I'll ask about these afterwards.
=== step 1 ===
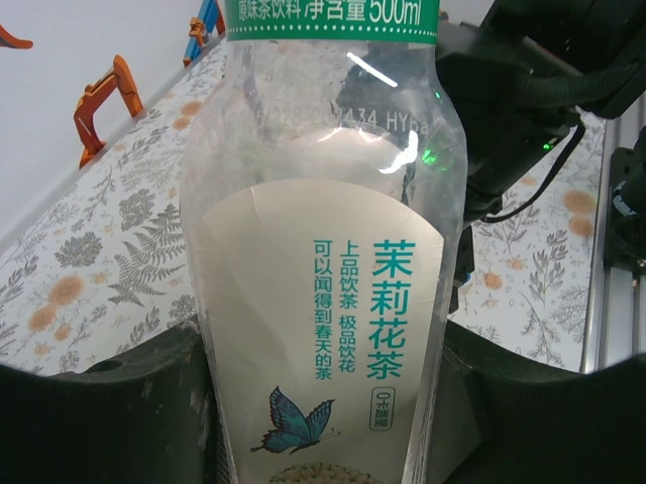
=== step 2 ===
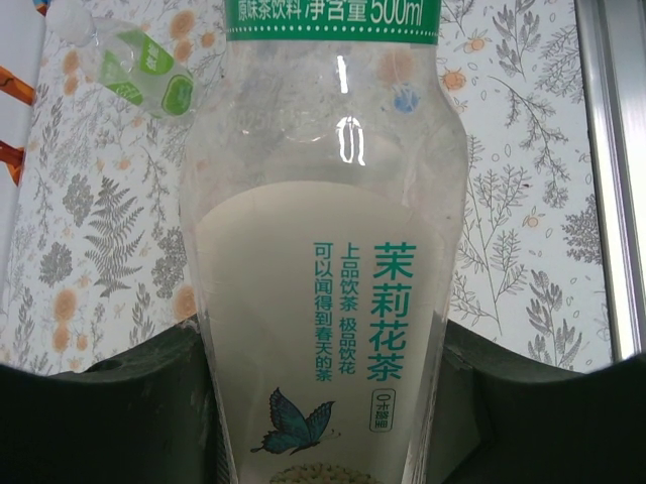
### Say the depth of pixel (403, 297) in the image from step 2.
0.073 m

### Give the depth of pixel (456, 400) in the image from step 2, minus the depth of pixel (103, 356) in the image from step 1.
-0.361 m

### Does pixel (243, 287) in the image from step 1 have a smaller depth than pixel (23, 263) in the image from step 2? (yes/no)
Yes

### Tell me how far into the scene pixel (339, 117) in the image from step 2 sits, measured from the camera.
0.065 m

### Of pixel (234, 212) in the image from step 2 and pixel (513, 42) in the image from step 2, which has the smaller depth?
Pixel (234, 212) in the image from step 2

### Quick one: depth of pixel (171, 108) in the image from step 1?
0.683 m

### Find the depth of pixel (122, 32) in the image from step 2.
0.368 m

